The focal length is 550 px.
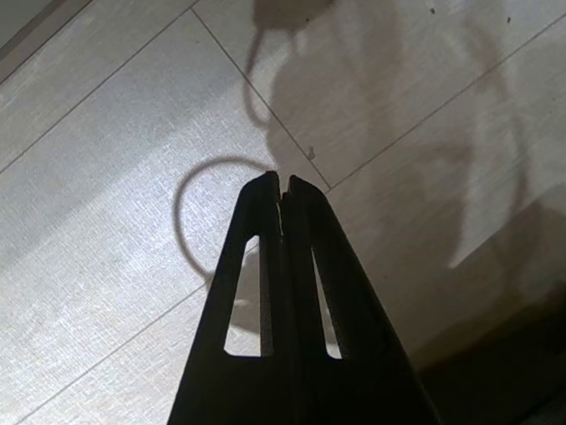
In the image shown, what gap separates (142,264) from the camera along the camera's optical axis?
0.499m

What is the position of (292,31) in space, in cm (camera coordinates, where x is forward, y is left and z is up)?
(45.4, -0.7, 15.0)

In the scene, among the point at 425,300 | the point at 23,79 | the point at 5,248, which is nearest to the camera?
the point at 23,79

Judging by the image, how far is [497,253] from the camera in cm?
52.1

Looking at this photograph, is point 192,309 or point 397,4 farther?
point 192,309

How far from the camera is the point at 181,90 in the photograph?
460 millimetres

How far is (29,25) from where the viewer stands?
37.4 centimetres

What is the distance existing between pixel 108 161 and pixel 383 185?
245 mm

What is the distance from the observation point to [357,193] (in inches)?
19.53

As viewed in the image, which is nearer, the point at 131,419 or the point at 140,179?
the point at 140,179

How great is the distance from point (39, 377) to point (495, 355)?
449 millimetres

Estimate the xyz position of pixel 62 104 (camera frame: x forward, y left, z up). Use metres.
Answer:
(0.455, 0.191, 0.093)

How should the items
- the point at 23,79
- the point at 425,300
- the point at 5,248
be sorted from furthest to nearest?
the point at 425,300 > the point at 5,248 > the point at 23,79

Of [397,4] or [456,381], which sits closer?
[397,4]

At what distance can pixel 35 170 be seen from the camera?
468mm

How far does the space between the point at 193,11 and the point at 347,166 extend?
0.609 ft

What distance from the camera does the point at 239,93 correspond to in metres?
0.464

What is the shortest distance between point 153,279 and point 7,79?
0.218 metres

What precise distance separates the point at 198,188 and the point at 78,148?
11.2 cm

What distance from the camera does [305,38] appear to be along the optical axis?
456 mm

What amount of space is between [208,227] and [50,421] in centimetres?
26.7

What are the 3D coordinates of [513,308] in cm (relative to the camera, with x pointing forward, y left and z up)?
(53.7, -21.7, -9.1)

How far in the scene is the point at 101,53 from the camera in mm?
447
